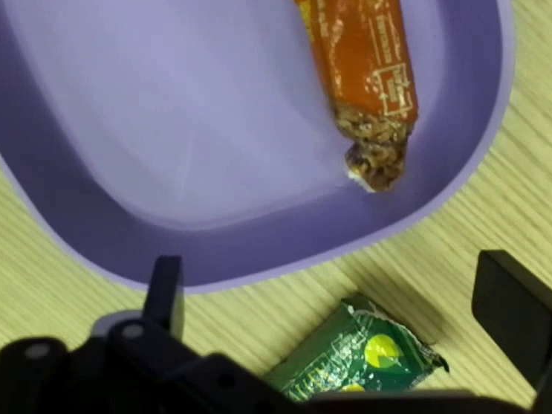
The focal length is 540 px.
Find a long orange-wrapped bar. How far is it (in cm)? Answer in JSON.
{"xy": [359, 41], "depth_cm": 17.6}
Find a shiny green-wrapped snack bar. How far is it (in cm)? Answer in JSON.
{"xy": [351, 354], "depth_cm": 21.8}
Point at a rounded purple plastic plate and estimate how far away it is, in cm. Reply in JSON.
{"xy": [162, 92], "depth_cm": 21.7}
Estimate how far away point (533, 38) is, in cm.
18.5
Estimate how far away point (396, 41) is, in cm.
17.6
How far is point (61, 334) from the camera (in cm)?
27.7
